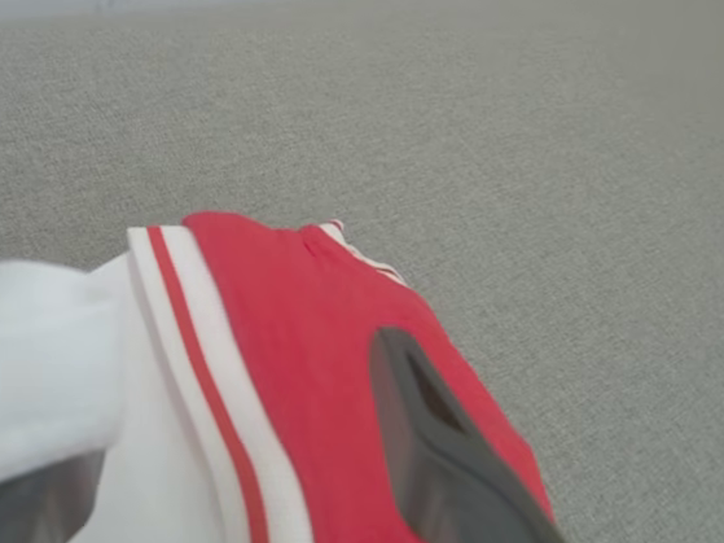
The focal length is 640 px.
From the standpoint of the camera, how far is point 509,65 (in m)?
0.41

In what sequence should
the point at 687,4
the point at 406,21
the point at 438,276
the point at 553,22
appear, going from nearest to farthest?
1. the point at 438,276
2. the point at 406,21
3. the point at 553,22
4. the point at 687,4

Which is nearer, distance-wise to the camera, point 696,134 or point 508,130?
point 508,130

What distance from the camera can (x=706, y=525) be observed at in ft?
0.90

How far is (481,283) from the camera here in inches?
11.77

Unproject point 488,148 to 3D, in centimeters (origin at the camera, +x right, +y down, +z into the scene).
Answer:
(6.0, -5.9, 35.4)

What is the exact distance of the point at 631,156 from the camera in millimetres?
399

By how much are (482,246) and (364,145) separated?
71mm

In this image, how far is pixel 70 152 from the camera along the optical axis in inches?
10.23

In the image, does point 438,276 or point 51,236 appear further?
point 438,276

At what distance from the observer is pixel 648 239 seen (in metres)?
0.36

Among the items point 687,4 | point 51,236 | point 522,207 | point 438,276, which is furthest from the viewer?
point 687,4

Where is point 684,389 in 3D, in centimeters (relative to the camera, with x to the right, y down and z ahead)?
(13.9, 5.3, 31.3)

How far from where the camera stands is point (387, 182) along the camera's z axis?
0.31 meters

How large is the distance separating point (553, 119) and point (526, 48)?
0.06 meters

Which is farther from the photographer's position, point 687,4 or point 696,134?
point 687,4

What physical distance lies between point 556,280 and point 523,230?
29mm

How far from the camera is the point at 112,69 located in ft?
0.98

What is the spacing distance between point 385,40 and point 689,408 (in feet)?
0.77

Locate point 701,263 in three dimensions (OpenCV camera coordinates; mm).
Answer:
(166, -1, 369)

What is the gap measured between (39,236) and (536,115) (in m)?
0.27

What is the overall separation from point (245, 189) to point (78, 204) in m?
0.07

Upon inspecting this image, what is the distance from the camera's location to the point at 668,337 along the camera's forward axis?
1.075ft
